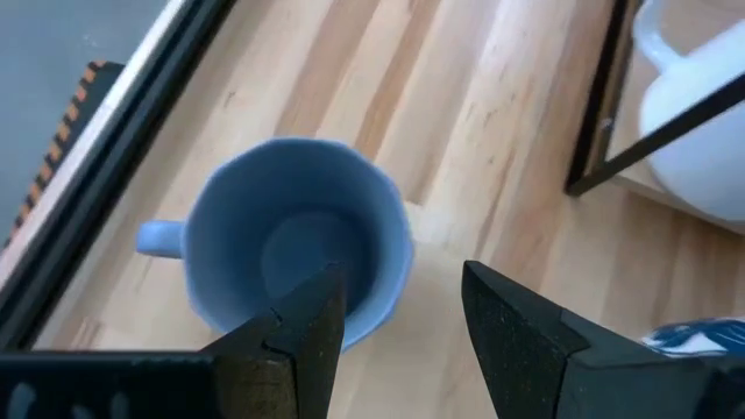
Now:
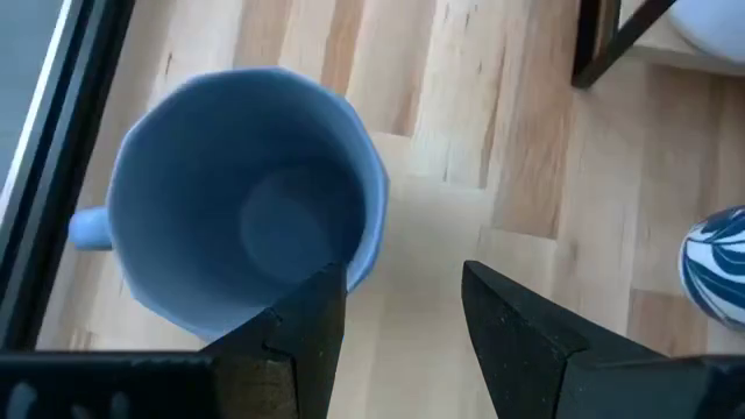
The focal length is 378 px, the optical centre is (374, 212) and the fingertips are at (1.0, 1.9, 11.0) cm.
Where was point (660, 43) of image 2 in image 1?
[638, 179]
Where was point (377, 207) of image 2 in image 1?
[402, 259]
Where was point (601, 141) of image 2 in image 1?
[581, 243]
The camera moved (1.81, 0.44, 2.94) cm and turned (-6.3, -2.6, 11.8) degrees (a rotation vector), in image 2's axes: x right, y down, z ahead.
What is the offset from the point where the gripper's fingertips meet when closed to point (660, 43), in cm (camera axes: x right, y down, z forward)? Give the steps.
Match in image 1: (638, 179)
Lens distortion: small
Corrected for the turn = (638, 179) rotated by (6.3, 2.6, -11.8) degrees = (654, 76)
Parallax in y = 76 − 43 = 33 px
Pixels from centre = 76 − 212 = -136 px
Depth = (focal length × move down − pixels from centre × move ahead) ÷ parallax = (378 × 0.44 − (-136) × 2.94) ÷ 33 = (166.32 − (-399.84)) ÷ 33 = 566.16 ÷ 33 = 17.2 cm
Right of the camera ≈ 13.2 cm
Down from the camera ≈ -7.8 cm
Offset = (right, down, depth) − fingertips = (13.2, -7.8, 17.2) − (1.0, 1.9, 11.0) = (12.2, -9.7, 6.2) cm
If I closed now, would that point be between the fingertips? no
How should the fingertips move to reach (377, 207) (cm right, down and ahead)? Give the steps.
Match in image 1: (402, 259)
Lens distortion: small
Corrected for the turn = (402, 259) rotated by (6.3, 2.6, -11.8) degrees = (424, 209)
Parallax in x = 424 − 377 = 47 px
Pixels from centre = 424 − 374 = 50 px
Depth = (focal length × move right − pixels from centre × move ahead) ÷ parallax = (378 × 1.81 − 50 × 2.94) ÷ 47 = (684.18 − 147) ÷ 47 = 537.18 ÷ 47 = 11.4 cm
Right of the camera = (x − centre x) × depth ÷ focal length = (377 − 374) × 11.4 ÷ 378 = 0.1 cm
Down from the camera = (y − centre y) × depth ÷ focal length = (207 − 212) × 11.4 ÷ 378 = -0.2 cm
Offset = (right, down, depth) − fingertips = (0.1, -0.2, 11.4) − (1.0, 1.9, 11.0) = (-0.9, -2.1, 0.4) cm
If I closed now, would that point be between the fingertips? maybe
